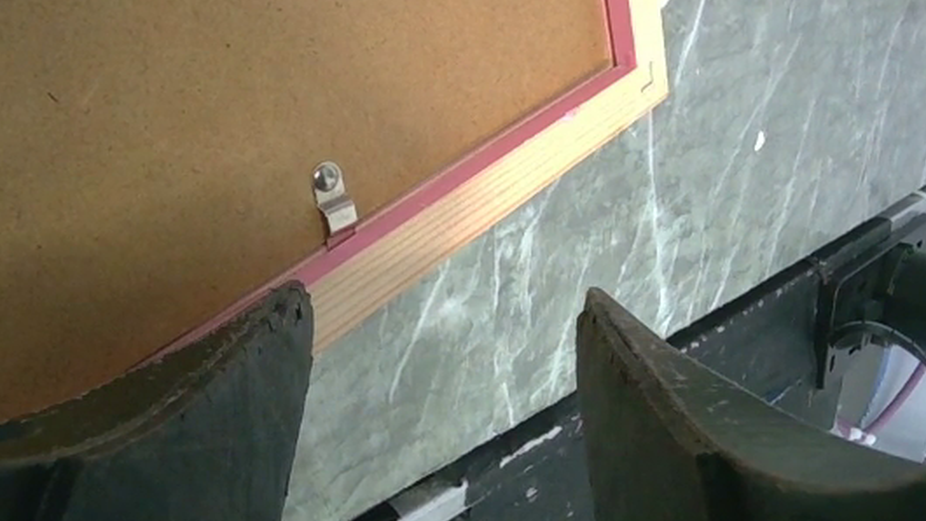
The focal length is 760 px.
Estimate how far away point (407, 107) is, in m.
0.18
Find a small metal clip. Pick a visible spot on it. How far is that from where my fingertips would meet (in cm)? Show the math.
Where the fingertips would meet: at (441, 298), depth ~ 14.9 cm
Small metal clip: at (329, 186), depth ~ 16.5 cm
Forward = object depth - fingertip depth = 16.5 - 14.9 = 1.6 cm
Right of the fingertips ~ -2.5 cm
Down from the fingertips ~ -2.2 cm
Total distance = sqrt(forward**2 + right**2 + down**2) = sqrt(1.6**2 + (-2.5)**2 + (-2.2)**2) = 3.7 cm
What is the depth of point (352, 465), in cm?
20.0
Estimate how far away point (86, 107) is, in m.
0.13
